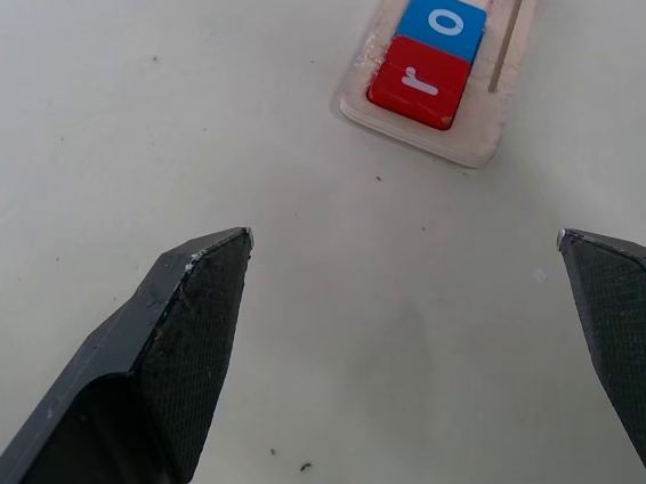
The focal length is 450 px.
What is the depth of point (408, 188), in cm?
15.1
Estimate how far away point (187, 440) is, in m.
0.068
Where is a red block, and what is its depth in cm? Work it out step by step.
Pixel: (419, 83)
Endpoints: (380, 67), (460, 98)
Size in pixels = √((460 - 380)² + (98 - 67)²) = 86 px
Physical size ≈ 3.1 cm
Distance = focal length · physical size / size in pixels = 450 · 3.1 / 86 = 16.2 cm
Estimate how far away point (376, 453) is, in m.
0.116
